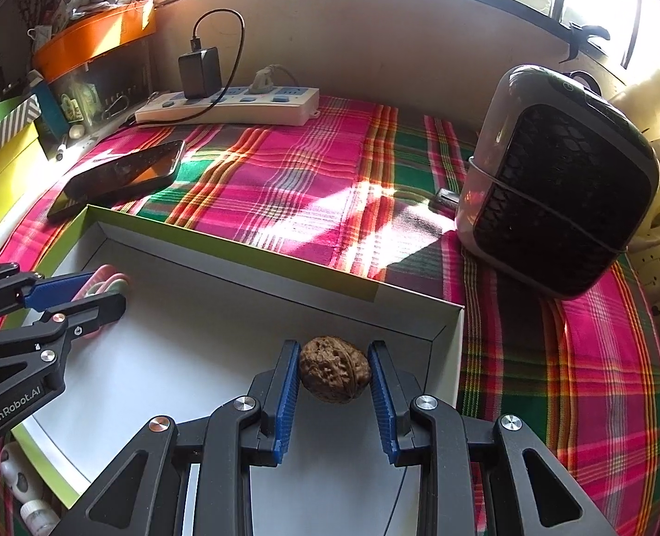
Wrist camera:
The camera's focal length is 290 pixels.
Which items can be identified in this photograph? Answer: Walnut, shallow box, robot grippers, smartphone, power strip, plaid cloth, dark rounded appliance
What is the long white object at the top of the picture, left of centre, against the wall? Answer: A power strip
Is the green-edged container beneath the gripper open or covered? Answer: Open
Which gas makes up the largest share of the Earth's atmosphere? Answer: Nitrogen
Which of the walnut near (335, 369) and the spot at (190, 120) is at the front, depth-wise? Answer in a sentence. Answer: Looking at the walnut near (335, 369) and the spot at (190, 120), what sits nearer the lens is the walnut near (335, 369).
